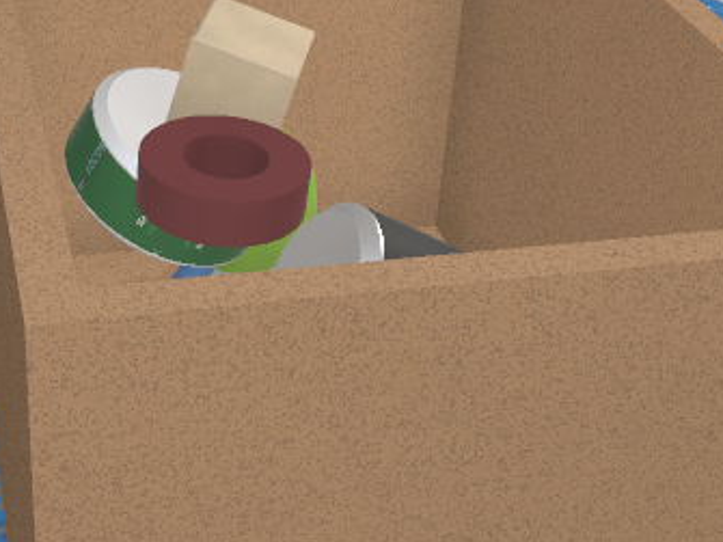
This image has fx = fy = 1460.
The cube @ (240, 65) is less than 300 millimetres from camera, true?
No
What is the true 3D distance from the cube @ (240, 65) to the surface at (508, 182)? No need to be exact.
Going straight from the cube @ (240, 65) to the surface at (508, 182) covers 192 millimetres.
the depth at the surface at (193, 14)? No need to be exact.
The camera depth at the surface at (193, 14) is 702 millimetres.
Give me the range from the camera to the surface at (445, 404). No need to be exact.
The distance between the lens and the surface at (445, 404) is 384 millimetres.
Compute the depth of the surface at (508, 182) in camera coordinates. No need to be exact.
The camera is separated from the surface at (508, 182) by 702 millimetres.
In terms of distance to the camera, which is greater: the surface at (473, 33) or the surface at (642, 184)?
Depth comparison of the surface at (473, 33) and the surface at (642, 184): the farther is the surface at (473, 33).
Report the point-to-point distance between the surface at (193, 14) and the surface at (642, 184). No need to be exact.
The distance separating the surface at (193, 14) and the surface at (642, 184) is roughly 249 millimetres.
